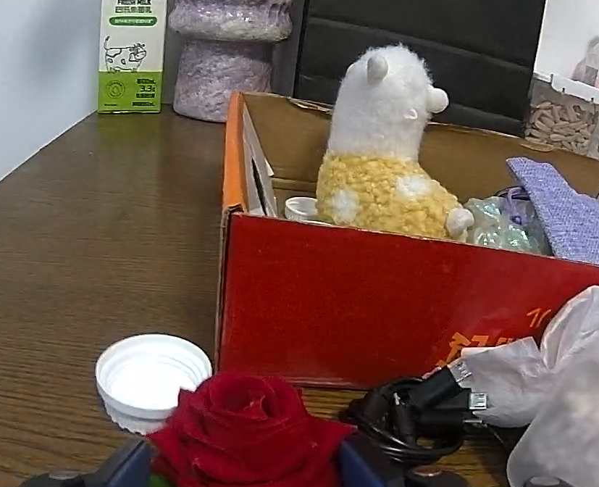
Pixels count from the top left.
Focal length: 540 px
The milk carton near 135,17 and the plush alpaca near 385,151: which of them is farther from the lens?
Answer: milk carton
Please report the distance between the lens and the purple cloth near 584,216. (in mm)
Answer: 284
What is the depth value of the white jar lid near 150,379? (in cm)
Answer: 17.7
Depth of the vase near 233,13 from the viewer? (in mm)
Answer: 518
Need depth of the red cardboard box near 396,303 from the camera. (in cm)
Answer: 19.1
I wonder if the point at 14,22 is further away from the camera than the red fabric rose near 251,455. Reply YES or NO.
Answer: YES
